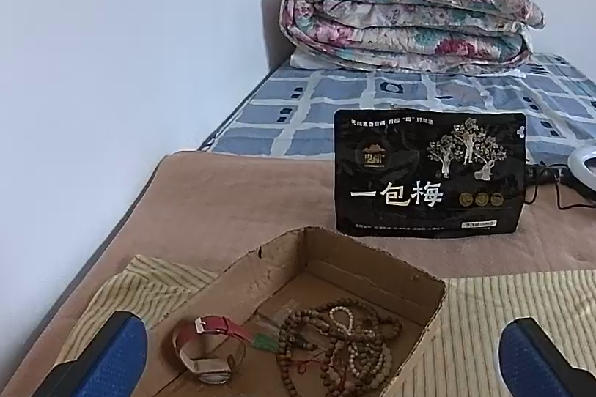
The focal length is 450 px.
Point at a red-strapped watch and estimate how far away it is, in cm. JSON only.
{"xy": [211, 351], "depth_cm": 38.0}
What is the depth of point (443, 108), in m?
0.965
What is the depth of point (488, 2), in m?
1.062
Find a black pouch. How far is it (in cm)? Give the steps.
Position in the image: (431, 186)
Endpoints: (430, 110), (430, 237)
Size in pixels = 237 - 110 = 127 px
Physical size ≈ 15.2 cm
Distance = focal length × physical size / size in pixels = 450 × 15.2 / 127 = 53.9 cm
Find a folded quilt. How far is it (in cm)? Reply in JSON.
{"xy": [409, 25], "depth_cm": 116.9}
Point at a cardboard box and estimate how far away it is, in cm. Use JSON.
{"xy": [394, 270], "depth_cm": 40.8}
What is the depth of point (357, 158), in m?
0.521
